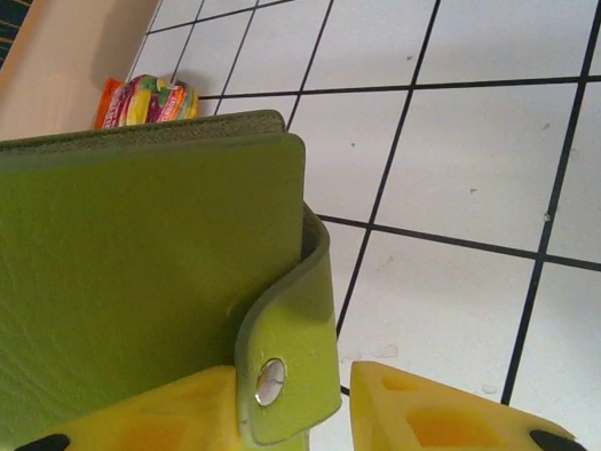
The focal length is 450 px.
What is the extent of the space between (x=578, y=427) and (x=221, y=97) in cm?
37.1

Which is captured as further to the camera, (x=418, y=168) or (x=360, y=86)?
(x=360, y=86)

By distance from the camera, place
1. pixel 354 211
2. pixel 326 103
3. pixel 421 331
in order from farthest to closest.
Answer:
pixel 326 103 > pixel 354 211 > pixel 421 331

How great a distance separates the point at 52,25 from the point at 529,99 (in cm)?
57.8

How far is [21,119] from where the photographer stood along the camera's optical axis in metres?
0.56

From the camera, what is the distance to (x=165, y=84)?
0.42 meters

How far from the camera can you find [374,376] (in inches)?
3.24

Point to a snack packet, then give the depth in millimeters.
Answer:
[148,100], 420 millimeters

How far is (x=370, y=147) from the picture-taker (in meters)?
0.31

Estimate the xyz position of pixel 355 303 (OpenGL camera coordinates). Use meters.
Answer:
(0.034, -0.048, -0.281)

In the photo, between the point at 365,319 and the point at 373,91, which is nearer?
the point at 365,319

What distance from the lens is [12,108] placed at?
0.55 metres

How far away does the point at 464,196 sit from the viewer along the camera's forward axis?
0.858 feet

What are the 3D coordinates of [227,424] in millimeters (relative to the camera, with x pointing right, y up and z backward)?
(-13, -34, -78)

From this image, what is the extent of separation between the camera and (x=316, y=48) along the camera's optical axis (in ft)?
1.23

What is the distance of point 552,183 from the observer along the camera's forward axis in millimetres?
236

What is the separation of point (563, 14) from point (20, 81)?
58.2 centimetres

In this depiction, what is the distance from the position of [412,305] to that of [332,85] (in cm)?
18.3
